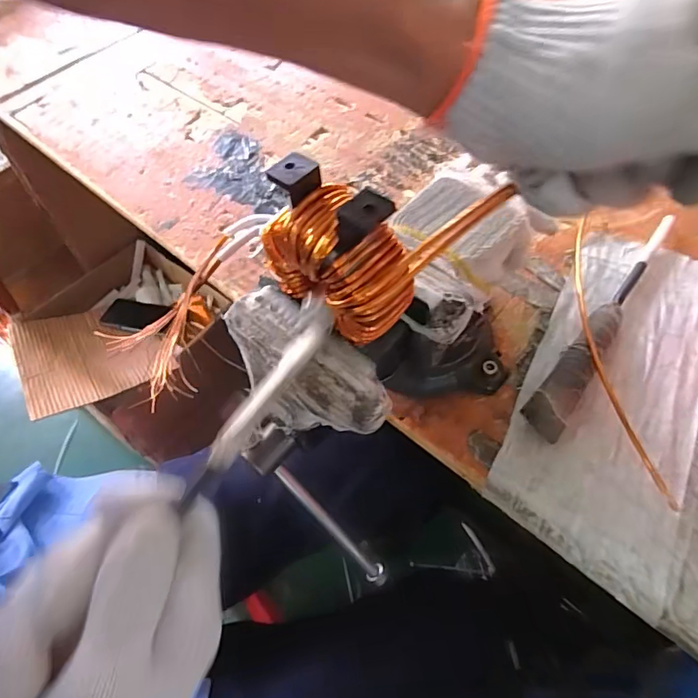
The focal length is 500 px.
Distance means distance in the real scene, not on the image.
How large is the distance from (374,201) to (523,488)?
0.230 m

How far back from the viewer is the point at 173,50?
658mm

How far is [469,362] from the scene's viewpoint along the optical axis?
383 mm

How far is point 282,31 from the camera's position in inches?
7.78

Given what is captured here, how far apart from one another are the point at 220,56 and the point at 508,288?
1.663 ft

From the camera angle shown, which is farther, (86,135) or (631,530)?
(86,135)

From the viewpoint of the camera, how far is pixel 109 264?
1059mm

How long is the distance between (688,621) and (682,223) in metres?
0.348

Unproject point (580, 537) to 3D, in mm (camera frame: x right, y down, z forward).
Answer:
(149, 121, 323)

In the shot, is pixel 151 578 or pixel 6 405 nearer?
pixel 151 578

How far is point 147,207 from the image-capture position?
0.519 meters

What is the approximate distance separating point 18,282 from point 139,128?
0.658 metres

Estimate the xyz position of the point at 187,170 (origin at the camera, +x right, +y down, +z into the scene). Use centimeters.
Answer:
(-17.6, -19.4, 54.7)

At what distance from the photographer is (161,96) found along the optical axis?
0.624m

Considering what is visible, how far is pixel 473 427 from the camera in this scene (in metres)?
0.369

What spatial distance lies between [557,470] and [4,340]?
150.5 centimetres

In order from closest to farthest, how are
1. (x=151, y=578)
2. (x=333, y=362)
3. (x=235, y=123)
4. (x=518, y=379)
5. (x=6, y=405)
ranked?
(x=151, y=578) < (x=333, y=362) < (x=518, y=379) < (x=235, y=123) < (x=6, y=405)

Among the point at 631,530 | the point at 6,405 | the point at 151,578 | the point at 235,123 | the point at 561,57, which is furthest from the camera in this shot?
the point at 6,405

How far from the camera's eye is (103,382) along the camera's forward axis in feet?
2.857

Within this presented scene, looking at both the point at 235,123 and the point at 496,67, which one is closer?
the point at 496,67

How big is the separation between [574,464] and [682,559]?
80mm

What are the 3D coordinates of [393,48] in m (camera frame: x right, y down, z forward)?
(0.017, -0.117, 0.194)

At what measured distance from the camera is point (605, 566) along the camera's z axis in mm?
312
